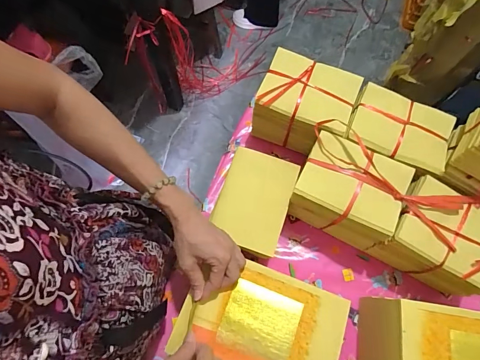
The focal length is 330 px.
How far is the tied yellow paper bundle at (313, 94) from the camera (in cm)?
63.2
